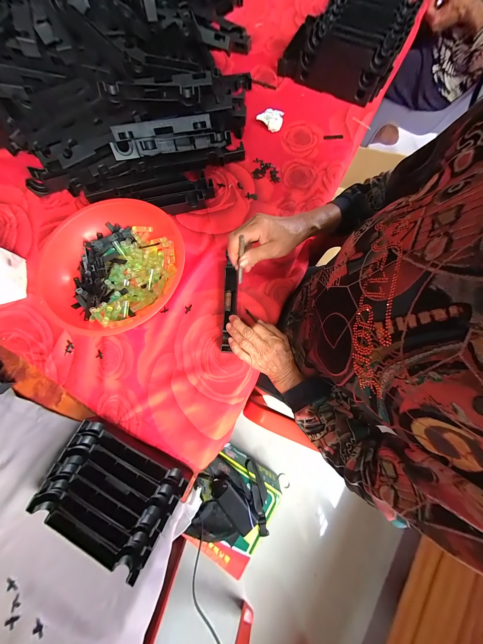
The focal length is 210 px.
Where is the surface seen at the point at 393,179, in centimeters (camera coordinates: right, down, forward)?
(22.5, -21.0, 31.2)

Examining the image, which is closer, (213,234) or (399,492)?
(399,492)

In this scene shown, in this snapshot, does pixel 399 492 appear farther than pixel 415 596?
No

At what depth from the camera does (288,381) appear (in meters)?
0.368

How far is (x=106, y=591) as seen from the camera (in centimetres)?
30.5

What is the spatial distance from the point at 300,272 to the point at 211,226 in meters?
0.216

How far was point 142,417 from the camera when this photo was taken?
14.38 inches

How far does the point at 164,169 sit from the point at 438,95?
976 mm

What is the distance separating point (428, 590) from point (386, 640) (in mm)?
213

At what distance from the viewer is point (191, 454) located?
344 mm

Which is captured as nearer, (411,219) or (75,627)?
(411,219)

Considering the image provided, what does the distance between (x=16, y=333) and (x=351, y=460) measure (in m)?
0.624

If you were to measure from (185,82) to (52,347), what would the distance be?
593 millimetres

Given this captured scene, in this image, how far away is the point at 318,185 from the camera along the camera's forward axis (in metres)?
0.483

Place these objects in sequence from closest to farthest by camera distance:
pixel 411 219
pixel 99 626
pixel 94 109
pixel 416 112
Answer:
pixel 411 219 < pixel 99 626 < pixel 94 109 < pixel 416 112

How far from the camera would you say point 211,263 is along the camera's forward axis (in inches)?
16.86

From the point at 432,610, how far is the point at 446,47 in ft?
5.454

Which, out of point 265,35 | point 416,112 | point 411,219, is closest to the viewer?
point 411,219

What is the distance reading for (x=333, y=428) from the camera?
306mm

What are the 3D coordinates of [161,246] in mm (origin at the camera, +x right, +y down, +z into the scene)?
(-156, -149, 414)

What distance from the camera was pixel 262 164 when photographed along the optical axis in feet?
1.652

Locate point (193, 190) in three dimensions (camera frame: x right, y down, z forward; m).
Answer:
(-0.103, -0.280, 0.450)

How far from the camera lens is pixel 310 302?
354 mm
